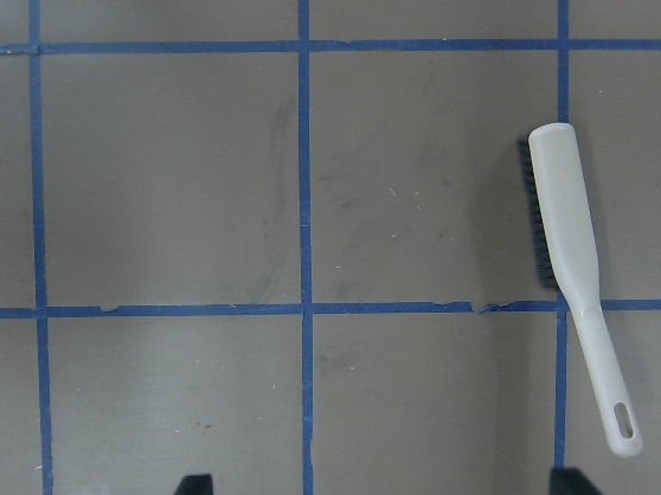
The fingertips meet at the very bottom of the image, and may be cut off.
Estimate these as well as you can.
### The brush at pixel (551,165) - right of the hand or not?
Yes.

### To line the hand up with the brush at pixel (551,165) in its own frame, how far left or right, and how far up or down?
16.4 centimeters to the right and 12.7 centimeters up.

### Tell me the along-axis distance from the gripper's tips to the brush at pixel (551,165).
Approximately 31.5 centimeters.

